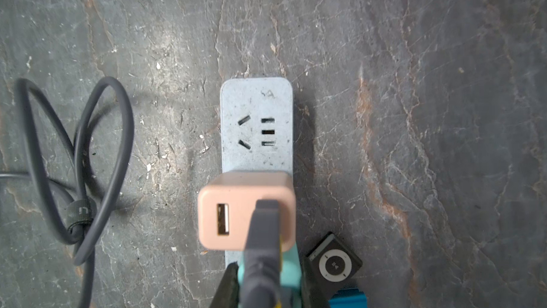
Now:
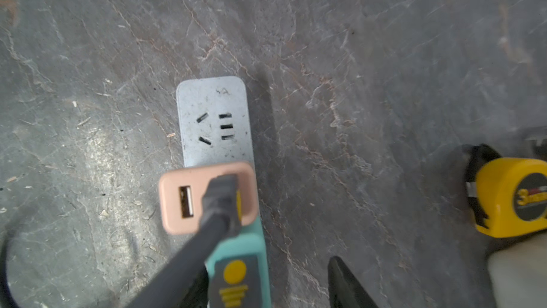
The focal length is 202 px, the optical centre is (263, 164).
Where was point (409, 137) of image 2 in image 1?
out of view
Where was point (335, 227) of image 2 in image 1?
[477, 107]
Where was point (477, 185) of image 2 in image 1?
out of view
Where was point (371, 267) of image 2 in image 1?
[498, 173]
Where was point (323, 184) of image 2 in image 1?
[486, 49]
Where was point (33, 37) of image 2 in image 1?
out of view
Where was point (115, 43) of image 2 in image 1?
out of view
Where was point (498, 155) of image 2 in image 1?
out of view
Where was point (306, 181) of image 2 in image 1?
[467, 37]
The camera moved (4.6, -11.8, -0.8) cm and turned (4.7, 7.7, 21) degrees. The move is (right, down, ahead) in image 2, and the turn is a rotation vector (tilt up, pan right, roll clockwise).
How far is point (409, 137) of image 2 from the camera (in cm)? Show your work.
In image 1: out of view, so can't triangulate
Depth by eye ≈ 16.8 cm
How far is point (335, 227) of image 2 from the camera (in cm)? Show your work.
In image 1: (477, 107)
Lens distortion: small
Without the rotation = (477, 107) rotated by (-4.7, -7.7, -21) degrees = (396, 71)
Shift in y = 71 − 227 = -156 px
Pixels from centre = 71 − 164 = -93 px
Depth = (focal length × move down − pixels from centre × move ahead) ÷ shift = (202 × (-11.8) − (-93) × (-0.8)) ÷ (-156) = (-2383.6 − 74.4) ÷ (-156) = -2458 ÷ (-156) = 15.8 cm
